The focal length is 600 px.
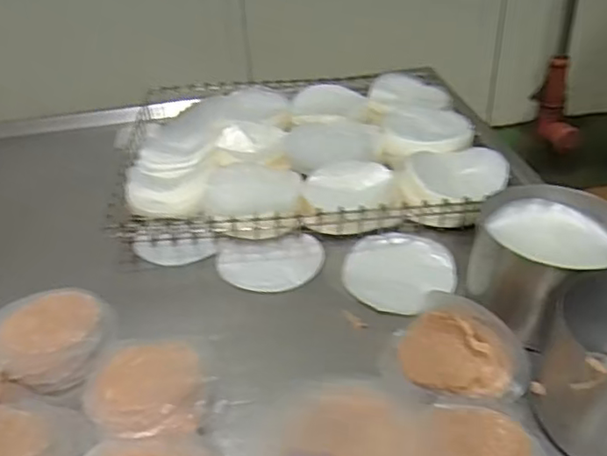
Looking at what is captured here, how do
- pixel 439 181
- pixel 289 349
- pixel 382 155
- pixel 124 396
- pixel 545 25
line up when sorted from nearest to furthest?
pixel 124 396 → pixel 289 349 → pixel 439 181 → pixel 382 155 → pixel 545 25

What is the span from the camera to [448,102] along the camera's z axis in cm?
96.7

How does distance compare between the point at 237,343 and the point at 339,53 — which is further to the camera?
the point at 339,53

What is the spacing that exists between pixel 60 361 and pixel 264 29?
2.096m

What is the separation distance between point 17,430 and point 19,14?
1993mm

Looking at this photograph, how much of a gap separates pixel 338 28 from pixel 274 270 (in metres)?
1.986

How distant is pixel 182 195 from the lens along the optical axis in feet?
2.558

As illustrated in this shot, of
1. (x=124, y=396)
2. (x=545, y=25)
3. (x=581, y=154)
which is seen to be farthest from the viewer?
(x=581, y=154)

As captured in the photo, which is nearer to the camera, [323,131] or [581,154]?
[323,131]

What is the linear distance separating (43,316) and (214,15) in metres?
1.654

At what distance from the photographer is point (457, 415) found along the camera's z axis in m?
0.484

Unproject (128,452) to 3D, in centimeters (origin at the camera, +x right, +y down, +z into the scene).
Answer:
(-14.2, 18.2, 48.8)

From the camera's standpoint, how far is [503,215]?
0.644 metres

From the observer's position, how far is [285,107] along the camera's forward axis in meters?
0.984

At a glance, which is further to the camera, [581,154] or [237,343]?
[581,154]

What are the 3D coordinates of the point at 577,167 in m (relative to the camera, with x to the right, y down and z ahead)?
(1.066, -0.237, 2.342)

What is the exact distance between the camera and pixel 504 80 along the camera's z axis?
2161mm

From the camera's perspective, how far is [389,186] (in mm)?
769

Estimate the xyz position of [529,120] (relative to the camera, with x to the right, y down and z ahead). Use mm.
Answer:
(843, -401, 2248)

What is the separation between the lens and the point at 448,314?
56.8cm

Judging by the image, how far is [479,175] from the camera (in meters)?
0.749

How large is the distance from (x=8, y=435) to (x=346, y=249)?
1.320 ft

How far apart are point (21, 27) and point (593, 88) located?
2050 millimetres
